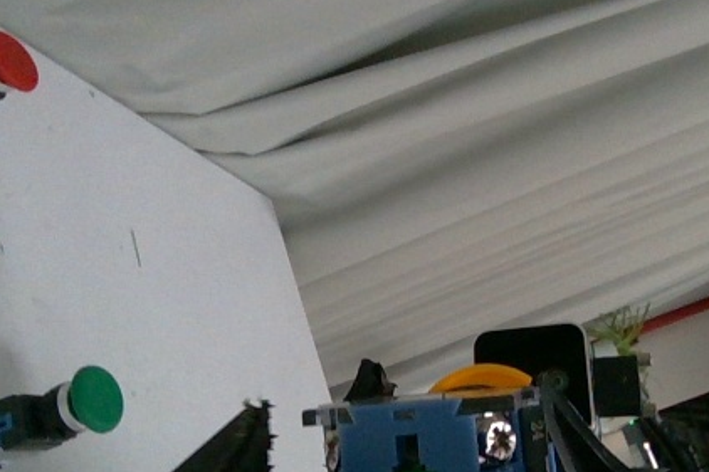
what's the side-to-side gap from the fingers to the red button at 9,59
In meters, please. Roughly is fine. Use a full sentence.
The side-to-side move that centers the gripper on the red button at 9,59 is 0.26 m to the left.
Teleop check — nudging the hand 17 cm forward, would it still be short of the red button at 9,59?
yes
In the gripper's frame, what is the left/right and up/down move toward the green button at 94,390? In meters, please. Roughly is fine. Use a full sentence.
Aligning the claw with the green button at 94,390 in the tool frame takes 0.19 m to the left and 0.17 m down.
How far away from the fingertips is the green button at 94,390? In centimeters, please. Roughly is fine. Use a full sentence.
Distance from the claw tips to the green button at 94,390 is estimated at 33 cm.
